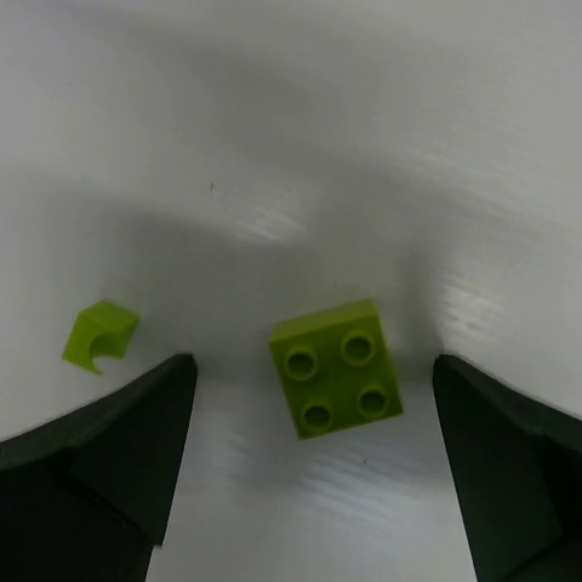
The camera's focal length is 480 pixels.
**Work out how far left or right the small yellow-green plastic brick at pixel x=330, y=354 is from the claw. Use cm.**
0.5 cm to the right

